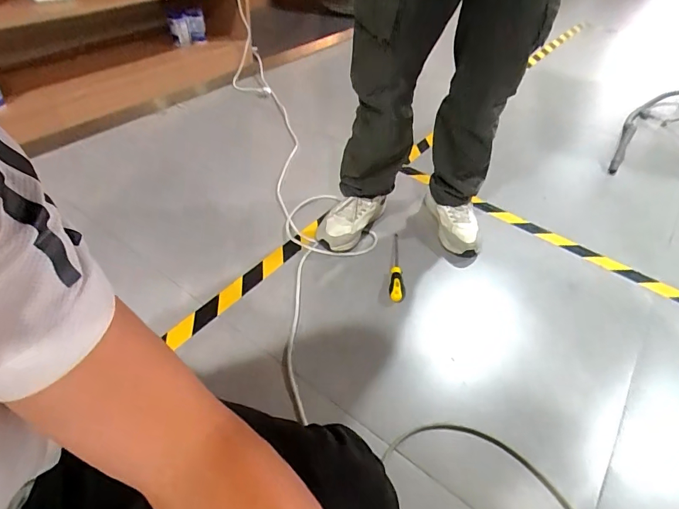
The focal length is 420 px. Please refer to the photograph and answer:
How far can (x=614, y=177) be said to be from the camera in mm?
1367

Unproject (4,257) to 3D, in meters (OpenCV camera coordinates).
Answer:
(-0.132, 0.001, 0.168)

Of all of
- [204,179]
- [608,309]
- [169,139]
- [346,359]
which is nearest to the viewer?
[346,359]

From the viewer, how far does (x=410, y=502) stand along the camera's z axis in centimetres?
68.8

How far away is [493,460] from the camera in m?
0.745

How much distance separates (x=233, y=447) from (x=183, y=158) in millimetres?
1261

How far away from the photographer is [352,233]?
1058mm

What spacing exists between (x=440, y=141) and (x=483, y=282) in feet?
1.210

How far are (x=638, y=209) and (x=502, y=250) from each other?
0.553 m

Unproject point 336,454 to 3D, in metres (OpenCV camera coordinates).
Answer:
(-0.002, 0.149, 0.317)

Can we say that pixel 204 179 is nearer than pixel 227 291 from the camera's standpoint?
No

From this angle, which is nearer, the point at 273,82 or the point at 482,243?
the point at 482,243

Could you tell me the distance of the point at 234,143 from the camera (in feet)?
4.771

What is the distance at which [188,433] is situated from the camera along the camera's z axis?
0.727 ft

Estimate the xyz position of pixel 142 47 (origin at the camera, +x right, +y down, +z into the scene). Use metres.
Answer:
(-0.747, -0.785, 1.607)

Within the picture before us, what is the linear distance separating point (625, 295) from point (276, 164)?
1.020 meters

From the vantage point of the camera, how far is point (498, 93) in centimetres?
92.7

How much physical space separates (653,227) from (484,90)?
0.762 m

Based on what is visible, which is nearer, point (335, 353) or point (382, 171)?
point (335, 353)

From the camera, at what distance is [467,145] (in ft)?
3.418

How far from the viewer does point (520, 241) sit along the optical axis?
1143 millimetres

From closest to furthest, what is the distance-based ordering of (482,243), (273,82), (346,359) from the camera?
(346,359), (482,243), (273,82)

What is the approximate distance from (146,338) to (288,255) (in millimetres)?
859
